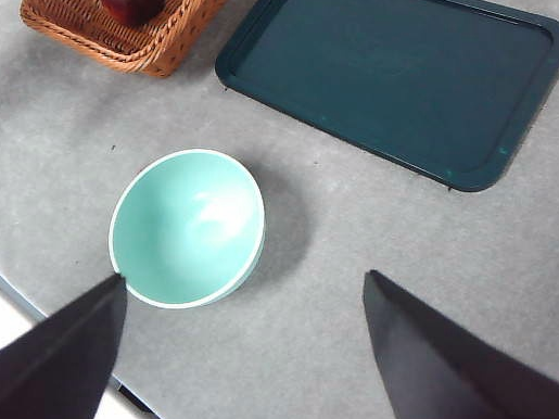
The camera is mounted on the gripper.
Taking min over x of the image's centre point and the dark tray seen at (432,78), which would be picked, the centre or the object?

the centre

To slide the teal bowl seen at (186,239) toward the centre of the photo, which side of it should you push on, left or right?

left

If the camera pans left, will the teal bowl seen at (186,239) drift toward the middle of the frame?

yes

